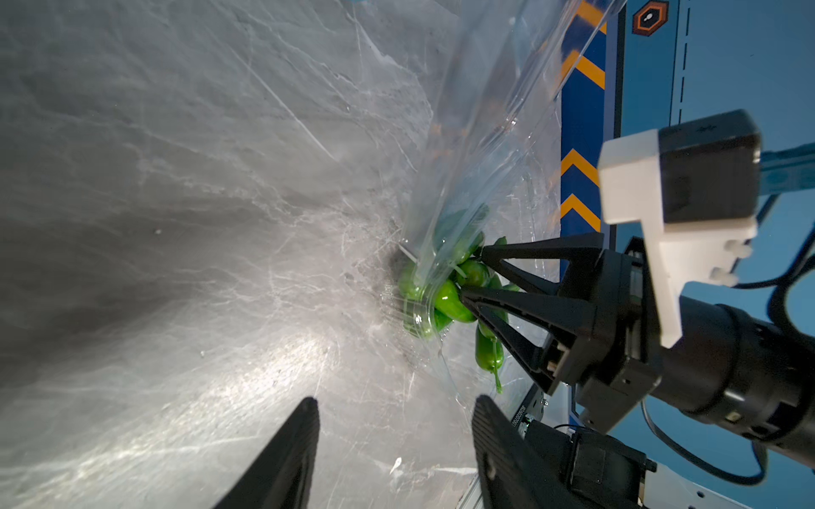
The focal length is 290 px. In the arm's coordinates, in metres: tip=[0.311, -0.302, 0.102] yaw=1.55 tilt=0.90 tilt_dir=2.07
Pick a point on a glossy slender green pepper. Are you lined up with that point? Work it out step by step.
Glossy slender green pepper: pixel (476, 271)
Where the gripper would land if it went straight down: (282, 344)
Gap right in the picture ≈ 0.126 m
Gap up in the picture ≈ 0.028 m
Picture right, in the arm's axes = (cos(yaw), sin(yaw)) = (cos(1.55), sin(1.55)) = (0.021, 1.000)
Picture up, in the arm's axes = (-sin(yaw), cos(yaw)) = (-1.000, 0.021)
Move = gap right × picture right + gap up × picture up = 0.126 × (0.021, 1.000) + 0.028 × (-1.000, 0.021) = (-0.025, 0.127) m
Goal = tip + move = (0.311, -0.302) + (-0.025, 0.127) = (0.286, -0.175) m
Distance to move = √((-0.025)² + 0.127²) = 0.129 m
Lined up (within 0.02 m)? 0.129 ≥ 0.02, so no
